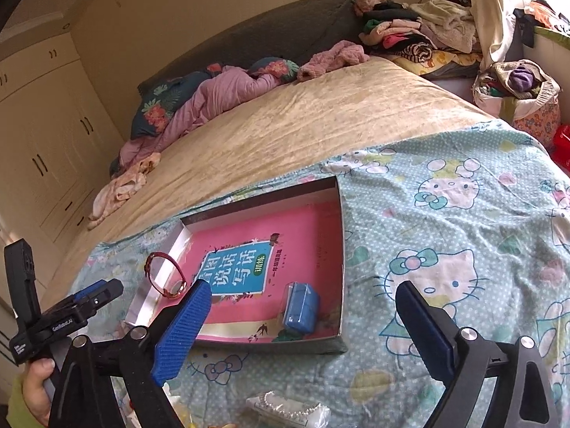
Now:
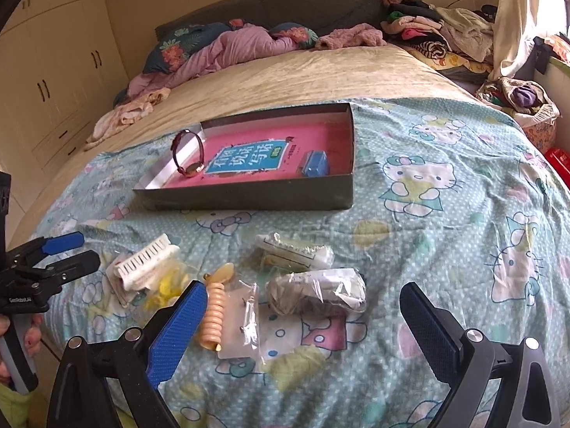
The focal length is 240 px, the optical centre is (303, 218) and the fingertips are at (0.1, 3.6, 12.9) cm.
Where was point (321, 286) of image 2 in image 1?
out of view
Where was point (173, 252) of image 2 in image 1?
[176, 401]
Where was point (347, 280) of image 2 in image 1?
out of view
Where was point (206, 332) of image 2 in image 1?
out of view
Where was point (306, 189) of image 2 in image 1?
[291, 345]
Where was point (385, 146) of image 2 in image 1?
[387, 236]
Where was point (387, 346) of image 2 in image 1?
out of view
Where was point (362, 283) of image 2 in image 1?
out of view
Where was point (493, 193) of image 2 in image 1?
[523, 277]
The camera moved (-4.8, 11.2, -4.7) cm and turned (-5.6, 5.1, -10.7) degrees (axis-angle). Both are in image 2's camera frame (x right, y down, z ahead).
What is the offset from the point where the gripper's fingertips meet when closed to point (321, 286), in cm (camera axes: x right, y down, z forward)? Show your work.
Same point in image 1: out of view, so can't triangulate
Depth ≈ 16.9 cm
Right of the camera ≈ 1.3 cm
Down from the camera ≈ 5.0 cm
Offset = (right, down, depth) - fingertips = (1.3, 5.0, 16.9) - (0.1, 3.6, 12.9) = (1.2, 1.4, 4.0) cm
Would closing now pinch that exact spot? no
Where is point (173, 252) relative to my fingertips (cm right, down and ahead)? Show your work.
Same point in image 1: (176, 401)
Lens distortion: too large to triangulate
Depth ≈ 21.8 cm
Right of the camera ≈ -13.2 cm
Down from the camera ≈ 3.5 cm
Offset = (right, down, depth) - fingertips = (-13.2, 3.5, 21.8) - (0.1, 3.6, 12.9) = (-13.3, -0.1, 8.9) cm
Would closing now pinch that exact spot? no
